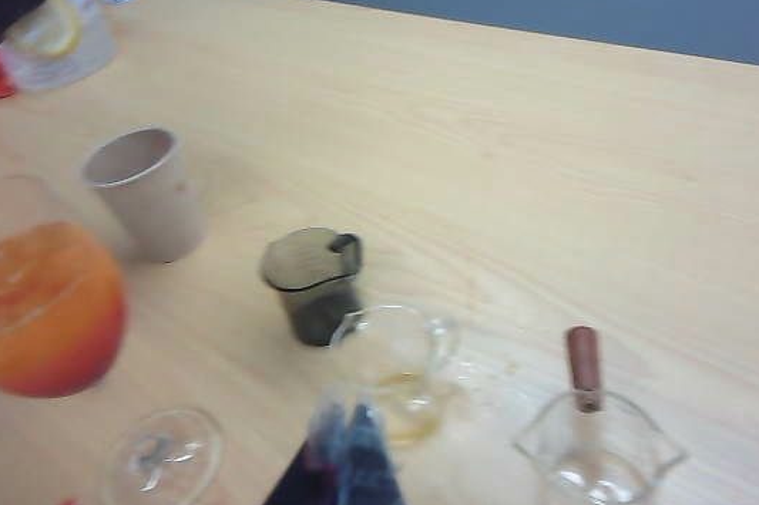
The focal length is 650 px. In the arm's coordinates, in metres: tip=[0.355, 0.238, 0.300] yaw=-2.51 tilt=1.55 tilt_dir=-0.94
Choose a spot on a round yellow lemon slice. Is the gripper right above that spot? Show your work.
Round yellow lemon slice: at (50, 33)
Spot straight below the gripper: below the image
Error right in the image ~ -0.254 m
Error up in the image ~ 0.358 m
Image right, in the arm's axes = (cos(yaw), sin(yaw)) = (cos(-2.51), sin(-2.51)) = (-0.807, -0.590)
Image up, in the arm's axes = (-sin(yaw), cos(yaw)) = (0.590, -0.807)
Move = error right * image right + error up * image up = -0.254 * (-0.807, -0.590) + 0.358 * (0.590, -0.807) = (0.416, -0.139) m
Target = tip + move = (0.355, 0.238) + (0.416, -0.139) = (0.771, 0.099) m
Distance to move = sqrt(0.416**2 + (-0.139)**2) = 0.439 m
Lined up (within 0.02 m)? 0.439 >= 0.02, so no
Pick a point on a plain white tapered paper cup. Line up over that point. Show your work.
Plain white tapered paper cup: at (147, 191)
Spot straight below the gripper: below the image
Error right in the image ~ -0.226 m
Error up in the image ~ 0.340 m
Image right, in the arm's axes = (cos(yaw), sin(yaw)) = (cos(-2.51), sin(-2.51)) = (-0.807, -0.590)
Image up, in the arm's axes = (-sin(yaw), cos(yaw)) = (0.590, -0.807)
Move = error right * image right + error up * image up = -0.226 * (-0.807, -0.590) + 0.340 * (0.590, -0.807) = (0.383, -0.141) m
Target = tip + move = (0.355, 0.238) + (0.383, -0.141) = (0.738, 0.097) m
Distance to move = sqrt(0.383**2 + (-0.141)**2) = 0.408 m
Lined up before moving (within 0.02 m)? 0.408 >= 0.02, so no
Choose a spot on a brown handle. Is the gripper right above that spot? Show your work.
Brown handle: at (584, 363)
Spot straight below the gripper: below the image
Error right in the image ~ 0.068 m
Error up in the image ~ 0.178 m
Image right, in the arm's axes = (cos(yaw), sin(yaw)) = (cos(-2.51), sin(-2.51)) = (-0.807, -0.590)
Image up, in the arm's axes = (-sin(yaw), cos(yaw)) = (0.590, -0.807)
Move = error right * image right + error up * image up = 0.068 * (-0.807, -0.590) + 0.178 * (0.590, -0.807) = (0.050, -0.184) m
Target = tip + move = (0.355, 0.238) + (0.050, -0.184) = (0.405, 0.054) m
Distance to move = sqrt(0.050**2 + (-0.184)**2) = 0.191 m
Lined up (within 0.02 m)? 0.191 >= 0.02, so no
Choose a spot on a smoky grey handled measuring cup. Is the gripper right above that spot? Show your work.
Smoky grey handled measuring cup: at (313, 279)
Spot straight below the gripper: below the image
Error right in the image ~ -0.096 m
Error up in the image ~ 0.268 m
Image right, in the arm's axes = (cos(yaw), sin(yaw)) = (cos(-2.51), sin(-2.51)) = (-0.807, -0.590)
Image up, in the arm's axes = (-sin(yaw), cos(yaw)) = (0.590, -0.807)
Move = error right * image right + error up * image up = -0.096 * (-0.807, -0.590) + 0.268 * (0.590, -0.807) = (0.236, -0.160) m
Target = tip + move = (0.355, 0.238) + (0.236, -0.160) = (0.591, 0.078) m
Distance to move = sqrt(0.236**2 + (-0.160)**2) = 0.285 m
Lined up (within 0.02 m)? 0.285 >= 0.02, so no
